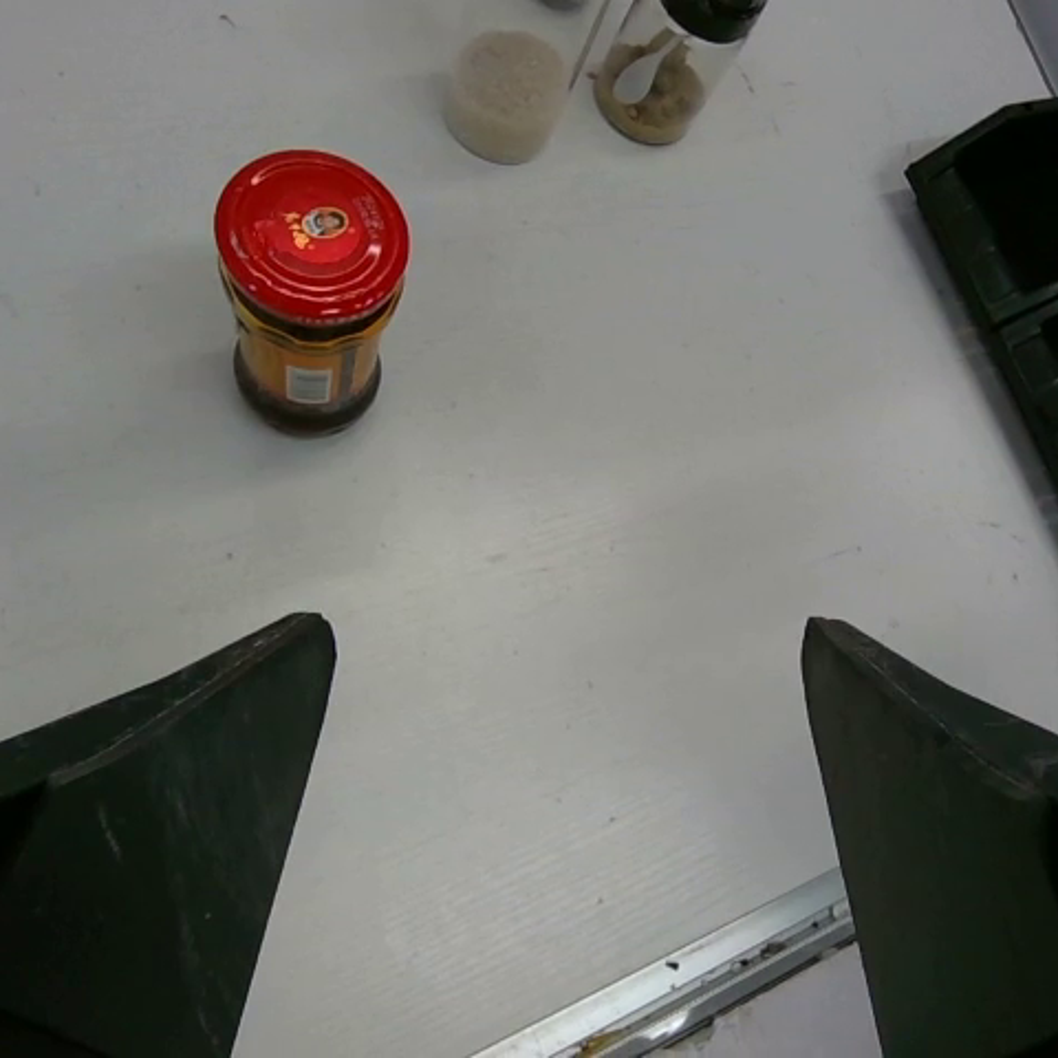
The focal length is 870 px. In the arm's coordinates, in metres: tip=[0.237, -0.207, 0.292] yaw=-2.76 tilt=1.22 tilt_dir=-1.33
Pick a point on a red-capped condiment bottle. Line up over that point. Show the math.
Red-capped condiment bottle: at (309, 230)
Where the gripper would land: (372, 744)
Error right in the image ≈ -0.052 m
Error up in the image ≈ 0.163 m
Image right, in the arm's axes = (cos(yaw), sin(yaw)) = (cos(-2.76), sin(-2.76)) = (-0.928, -0.372)
Image up, in the arm's axes = (-sin(yaw), cos(yaw)) = (0.372, -0.928)
Move = error right · image right + error up · image up = -0.052 · (-0.928, -0.372) + 0.163 · (0.372, -0.928) = (0.109, -0.132) m
Goal = tip + move = (0.237, -0.207) + (0.109, -0.132) = (0.346, -0.339) m
Distance to move = √(0.109² + (-0.132)²) = 0.171 m
Lined up already (within 0.02 m)? 0.171 ≥ 0.02, so no
